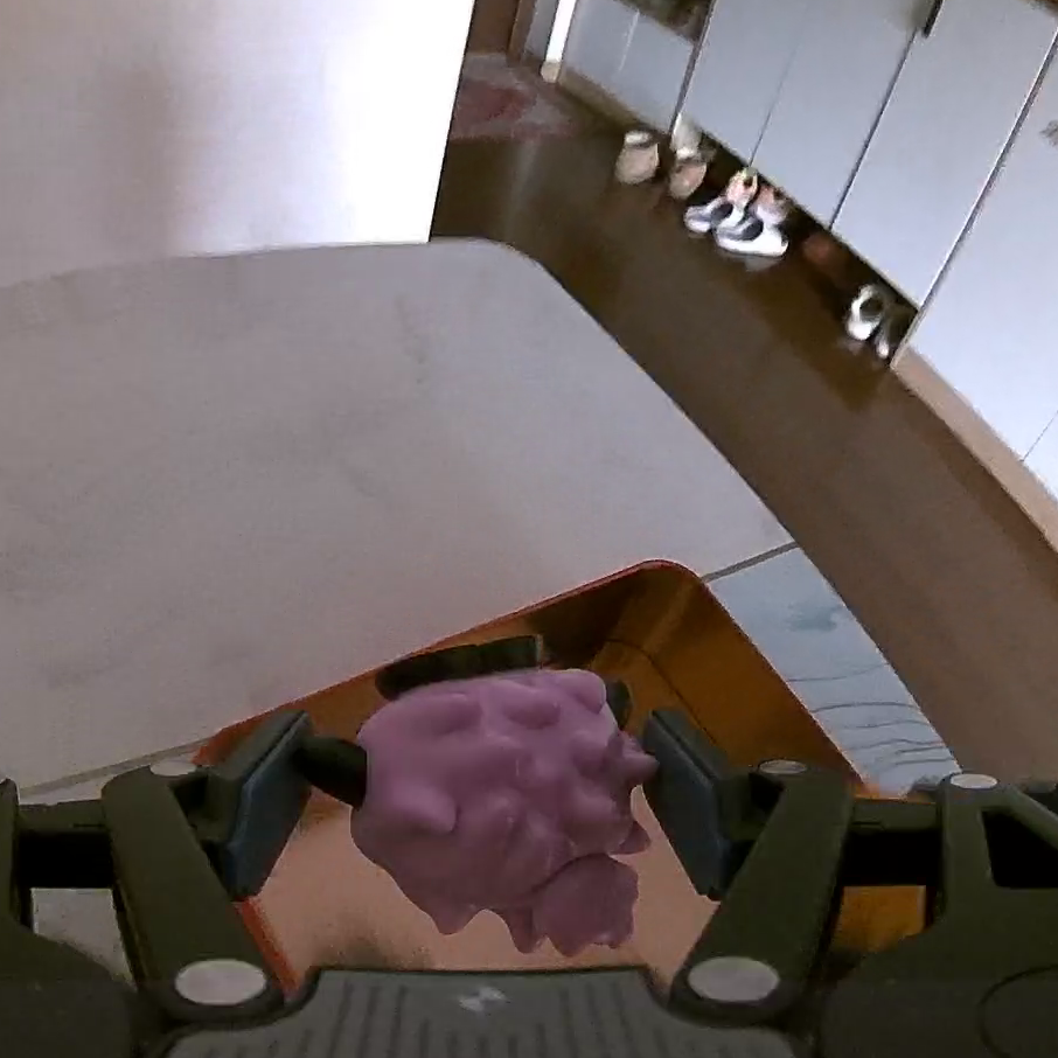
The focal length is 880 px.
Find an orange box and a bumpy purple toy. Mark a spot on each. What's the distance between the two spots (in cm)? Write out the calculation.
Orange box: pixel (733, 661), depth ≈ 28.4 cm
Bumpy purple toy: pixel (506, 807), depth ≈ 13.0 cm
Gap across the image ≈ 8.2 cm
Depth gap = 28.4 − 13.0 = 15.4 cm
Straight-line distance = √(gap across the image² + depth gap²) = √(8.2² + 15.4²) = 17.4 cm
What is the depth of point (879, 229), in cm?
186.0
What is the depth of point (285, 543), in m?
0.351
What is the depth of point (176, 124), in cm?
100.6
